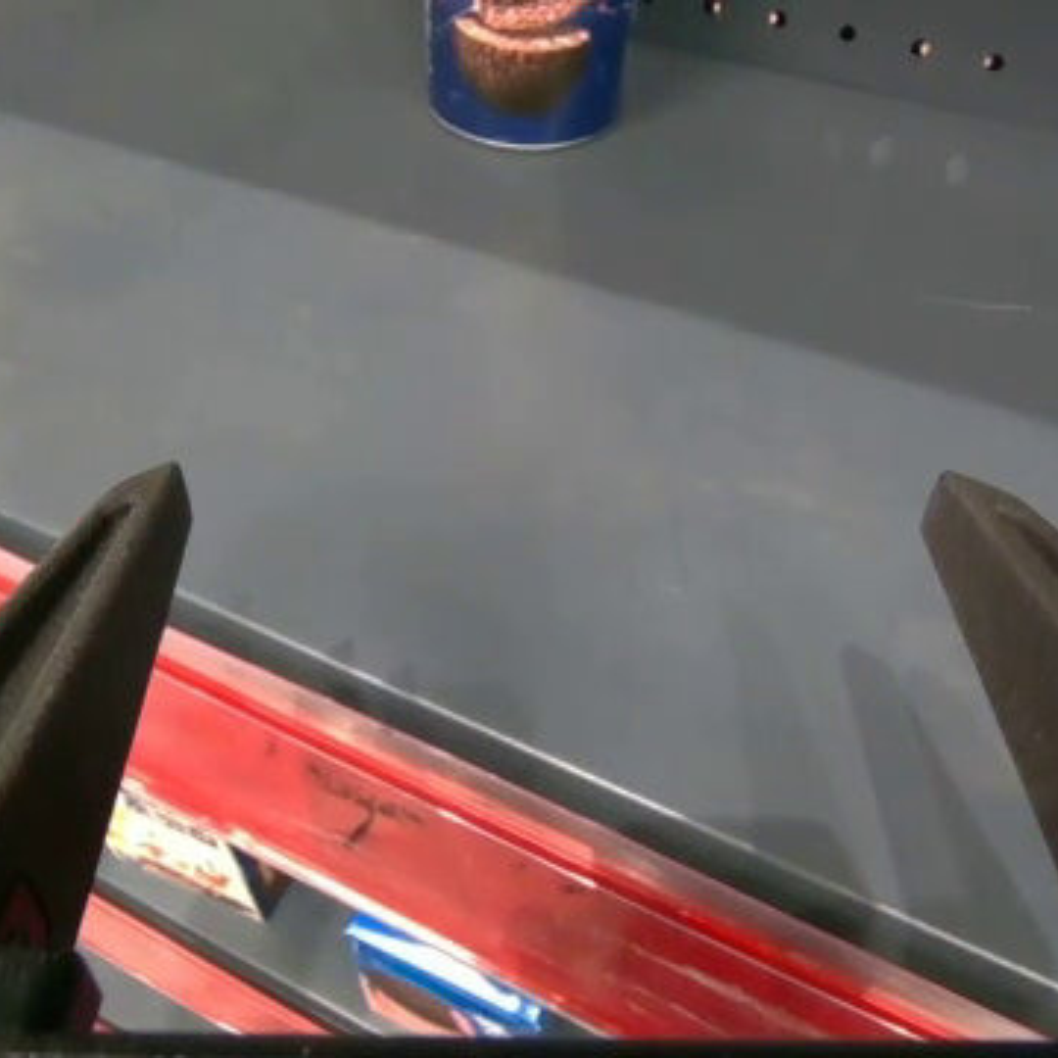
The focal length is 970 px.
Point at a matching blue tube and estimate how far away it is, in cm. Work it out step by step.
Location: (524, 69)
Endpoints: (430, 74), (621, 74)
Apparent size = 621 - 430 = 191 px
Real size ≈ 6.0 cm
Distance from the camera = focal length * real size / apparent size = 970 * 6.0 / 191 = 30.5 cm
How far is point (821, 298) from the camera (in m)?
0.238
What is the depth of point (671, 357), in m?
0.225
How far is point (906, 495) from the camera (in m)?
0.200
